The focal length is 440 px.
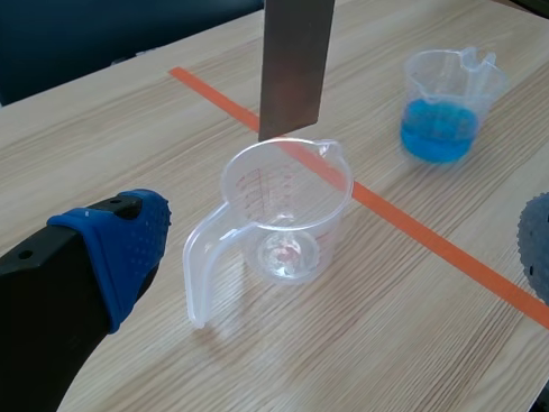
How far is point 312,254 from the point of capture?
0.33 m

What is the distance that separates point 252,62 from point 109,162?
25.0 centimetres

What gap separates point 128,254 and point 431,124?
1.241ft

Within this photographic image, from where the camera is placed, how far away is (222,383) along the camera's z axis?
303 mm

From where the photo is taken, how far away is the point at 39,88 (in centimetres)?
63.2

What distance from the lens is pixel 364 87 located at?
561 millimetres

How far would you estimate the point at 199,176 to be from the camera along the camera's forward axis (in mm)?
449

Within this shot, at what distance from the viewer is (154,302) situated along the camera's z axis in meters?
0.35

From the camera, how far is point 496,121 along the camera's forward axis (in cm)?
50.3

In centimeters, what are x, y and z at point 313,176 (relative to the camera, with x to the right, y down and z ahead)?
(3.1, -2.3, 35.0)

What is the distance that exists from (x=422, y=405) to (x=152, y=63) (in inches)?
20.98

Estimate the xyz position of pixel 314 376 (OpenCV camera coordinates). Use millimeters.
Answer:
(28, 119, 302)

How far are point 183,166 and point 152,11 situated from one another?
1.175ft

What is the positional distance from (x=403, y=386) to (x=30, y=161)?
42.2 centimetres

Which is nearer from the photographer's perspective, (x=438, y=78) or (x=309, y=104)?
(x=309, y=104)

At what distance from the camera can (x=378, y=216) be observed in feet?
1.32

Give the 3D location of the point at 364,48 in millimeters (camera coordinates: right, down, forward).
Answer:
(129, -226, 632)

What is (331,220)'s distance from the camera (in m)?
0.29

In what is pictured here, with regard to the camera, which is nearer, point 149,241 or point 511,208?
point 149,241

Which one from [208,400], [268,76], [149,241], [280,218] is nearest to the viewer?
[149,241]

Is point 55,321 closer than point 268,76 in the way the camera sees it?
Yes

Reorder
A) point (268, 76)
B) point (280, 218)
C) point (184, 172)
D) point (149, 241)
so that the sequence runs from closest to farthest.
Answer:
point (149, 241) → point (268, 76) → point (280, 218) → point (184, 172)

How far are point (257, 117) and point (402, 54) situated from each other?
0.822 ft
